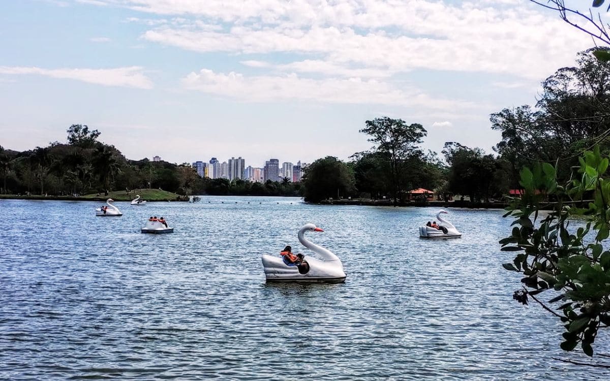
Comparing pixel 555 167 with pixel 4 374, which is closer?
pixel 555 167

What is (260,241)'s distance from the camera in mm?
42312

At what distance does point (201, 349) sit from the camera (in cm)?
1307

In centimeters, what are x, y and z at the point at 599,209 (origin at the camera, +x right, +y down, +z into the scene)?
(204, 13, 435)

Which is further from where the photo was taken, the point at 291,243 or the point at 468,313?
the point at 291,243

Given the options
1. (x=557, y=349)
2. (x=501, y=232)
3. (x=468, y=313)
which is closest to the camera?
(x=557, y=349)

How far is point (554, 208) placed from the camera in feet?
17.0

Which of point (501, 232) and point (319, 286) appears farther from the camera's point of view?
point (501, 232)

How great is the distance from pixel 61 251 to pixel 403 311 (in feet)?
71.4

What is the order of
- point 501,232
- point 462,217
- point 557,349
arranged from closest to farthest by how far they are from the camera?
point 557,349, point 501,232, point 462,217

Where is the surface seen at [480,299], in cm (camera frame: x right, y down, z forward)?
(550, 342, 1970)

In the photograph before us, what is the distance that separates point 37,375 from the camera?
446 inches

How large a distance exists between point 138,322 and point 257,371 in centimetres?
486

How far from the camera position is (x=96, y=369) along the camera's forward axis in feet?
38.4

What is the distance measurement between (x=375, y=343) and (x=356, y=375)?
7.82 ft

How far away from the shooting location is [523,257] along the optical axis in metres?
5.01

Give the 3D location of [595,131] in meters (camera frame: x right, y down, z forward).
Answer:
(3.91, -0.79, 8.47)

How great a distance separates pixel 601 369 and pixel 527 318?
4.10 m

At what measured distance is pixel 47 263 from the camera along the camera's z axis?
27328mm

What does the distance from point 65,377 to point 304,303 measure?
27.5 ft

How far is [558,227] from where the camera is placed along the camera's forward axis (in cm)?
495

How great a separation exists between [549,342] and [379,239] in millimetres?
31274

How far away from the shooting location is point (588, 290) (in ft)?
12.1
